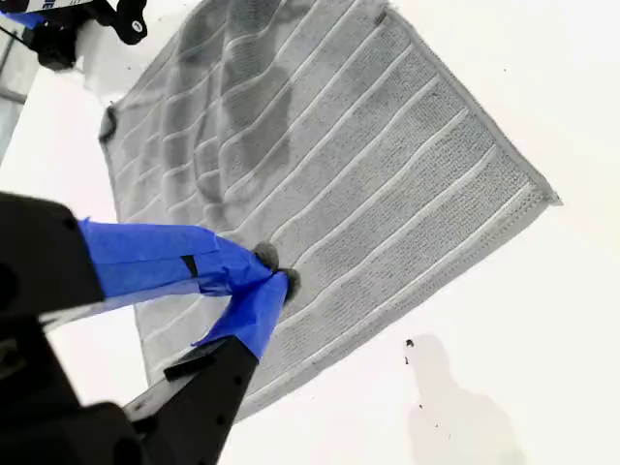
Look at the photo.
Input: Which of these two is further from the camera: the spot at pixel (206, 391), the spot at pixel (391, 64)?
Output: spot at pixel (391, 64)
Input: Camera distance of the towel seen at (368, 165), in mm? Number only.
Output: 240
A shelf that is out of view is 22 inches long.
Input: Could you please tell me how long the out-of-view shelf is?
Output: 22 inches
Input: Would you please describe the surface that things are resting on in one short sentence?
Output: Things are resting on a plain white surface.
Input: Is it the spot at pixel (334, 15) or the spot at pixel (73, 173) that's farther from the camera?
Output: spot at pixel (73, 173)
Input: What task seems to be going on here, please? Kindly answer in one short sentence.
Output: The gripper seems to be handling a grey cloth, perhaps to fold or spread it.
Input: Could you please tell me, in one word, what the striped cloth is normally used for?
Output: Cleaning
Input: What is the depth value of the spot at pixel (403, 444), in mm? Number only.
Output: 207
